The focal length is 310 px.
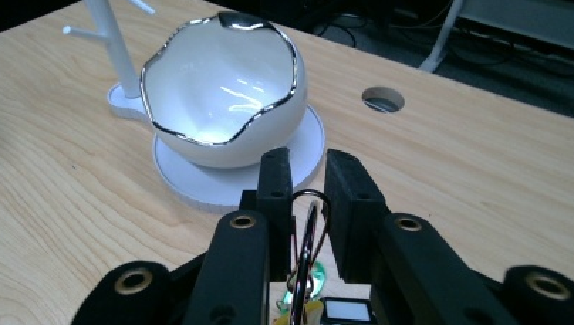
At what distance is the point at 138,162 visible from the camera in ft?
0.984

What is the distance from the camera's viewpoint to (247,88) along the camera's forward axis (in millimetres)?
298

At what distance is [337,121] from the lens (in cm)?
34.0

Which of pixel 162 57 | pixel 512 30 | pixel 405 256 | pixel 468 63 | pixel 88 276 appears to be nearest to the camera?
pixel 405 256

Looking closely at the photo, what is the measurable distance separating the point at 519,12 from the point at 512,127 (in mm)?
1281

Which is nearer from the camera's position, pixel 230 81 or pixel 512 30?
pixel 230 81

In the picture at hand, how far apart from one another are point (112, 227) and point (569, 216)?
1.271 ft

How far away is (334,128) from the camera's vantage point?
0.334 m

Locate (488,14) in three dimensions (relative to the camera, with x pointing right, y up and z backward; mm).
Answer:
(852, 628, -1318)

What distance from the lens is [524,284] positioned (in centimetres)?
5.6

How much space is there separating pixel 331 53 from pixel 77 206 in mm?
353

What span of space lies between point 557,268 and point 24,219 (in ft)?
1.422

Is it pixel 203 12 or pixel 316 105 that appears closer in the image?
pixel 316 105

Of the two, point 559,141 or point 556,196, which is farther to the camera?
point 559,141

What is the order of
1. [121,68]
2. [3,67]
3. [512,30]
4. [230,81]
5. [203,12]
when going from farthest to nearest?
[512,30]
[203,12]
[3,67]
[121,68]
[230,81]

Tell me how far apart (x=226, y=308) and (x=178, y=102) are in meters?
0.248

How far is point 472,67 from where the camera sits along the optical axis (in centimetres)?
156.7

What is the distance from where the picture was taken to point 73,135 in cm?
32.4

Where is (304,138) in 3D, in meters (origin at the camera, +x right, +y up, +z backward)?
(0.017, 0.024, -0.304)

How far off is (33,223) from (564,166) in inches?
19.26

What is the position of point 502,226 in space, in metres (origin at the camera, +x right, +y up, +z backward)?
(0.180, -0.054, -0.260)

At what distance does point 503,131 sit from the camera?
13.08 inches

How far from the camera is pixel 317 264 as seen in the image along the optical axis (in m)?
0.237
